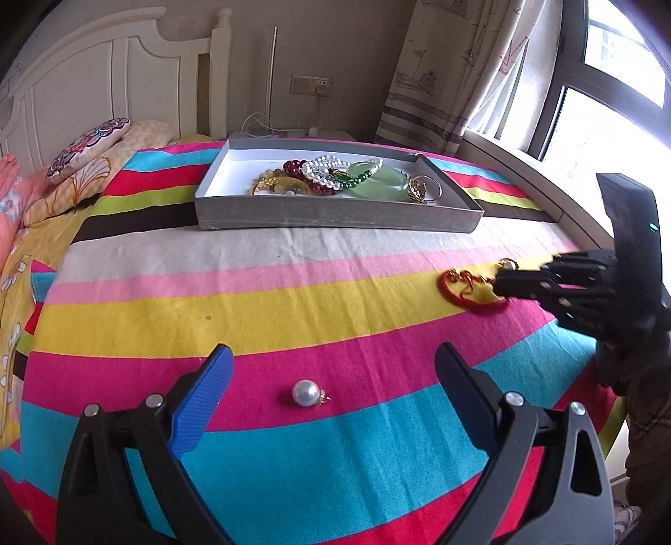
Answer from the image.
The direct distance between pixel [430, 185] and the loose pearl near [304, 393] works out to 31.9 cm.
In the depth comparison of the loose pearl near [304, 393] and pixel [330, 169], the closer one is the loose pearl near [304, 393].
The distance between the camera and pixel [430, 185] comes out to 33.0 cm.
The distance from the camera to pixel [492, 295] exceeds that to pixel [241, 342] by 5.9 cm.
The distance between the camera and pixel [380, 402] comes out to 12.7 cm.
